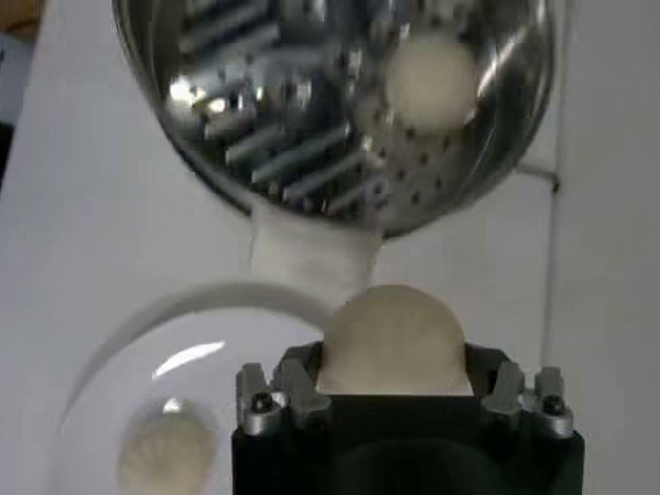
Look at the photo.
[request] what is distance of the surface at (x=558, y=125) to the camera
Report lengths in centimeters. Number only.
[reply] 55.0
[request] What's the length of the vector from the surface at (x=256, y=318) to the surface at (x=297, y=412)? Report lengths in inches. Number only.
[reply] 12.1
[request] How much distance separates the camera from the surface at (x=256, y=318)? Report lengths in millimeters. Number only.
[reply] 451
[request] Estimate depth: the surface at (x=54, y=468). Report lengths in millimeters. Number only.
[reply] 417
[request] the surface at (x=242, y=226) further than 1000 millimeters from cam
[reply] No.
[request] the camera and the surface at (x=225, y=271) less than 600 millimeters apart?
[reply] Yes.
